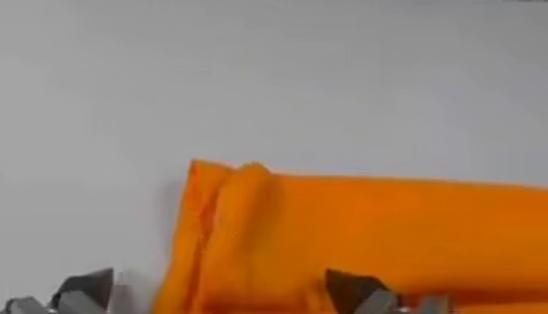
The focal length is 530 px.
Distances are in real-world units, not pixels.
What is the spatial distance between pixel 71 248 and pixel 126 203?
0.141ft

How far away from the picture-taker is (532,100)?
43.8 cm

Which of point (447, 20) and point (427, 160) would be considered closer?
point (427, 160)

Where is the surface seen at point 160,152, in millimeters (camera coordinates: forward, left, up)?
(325, 71, 3)

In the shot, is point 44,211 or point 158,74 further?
point 158,74

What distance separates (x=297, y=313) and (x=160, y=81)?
22.2cm

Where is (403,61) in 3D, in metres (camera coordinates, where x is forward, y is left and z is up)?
(0.473, -0.107, 0.081)

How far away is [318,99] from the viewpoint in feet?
1.325

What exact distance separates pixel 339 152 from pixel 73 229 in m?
0.172

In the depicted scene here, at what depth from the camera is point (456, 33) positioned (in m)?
0.542

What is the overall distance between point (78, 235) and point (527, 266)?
21.9 centimetres

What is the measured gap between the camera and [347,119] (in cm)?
38.4

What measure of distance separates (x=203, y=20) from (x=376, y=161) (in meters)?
0.248

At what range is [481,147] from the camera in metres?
0.373

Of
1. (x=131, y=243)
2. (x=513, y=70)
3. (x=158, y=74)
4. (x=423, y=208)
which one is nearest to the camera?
(x=131, y=243)

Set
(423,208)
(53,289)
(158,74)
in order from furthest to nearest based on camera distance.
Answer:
(158,74) > (423,208) > (53,289)

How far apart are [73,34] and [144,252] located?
0.280 meters

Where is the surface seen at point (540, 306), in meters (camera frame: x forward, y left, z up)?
(0.259, -0.117, -0.067)

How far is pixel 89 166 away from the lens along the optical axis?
305mm

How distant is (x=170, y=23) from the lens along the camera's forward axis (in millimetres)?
496

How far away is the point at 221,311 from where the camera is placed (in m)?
0.234

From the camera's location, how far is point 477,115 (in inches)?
16.09

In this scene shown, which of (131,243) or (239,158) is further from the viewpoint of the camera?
(239,158)
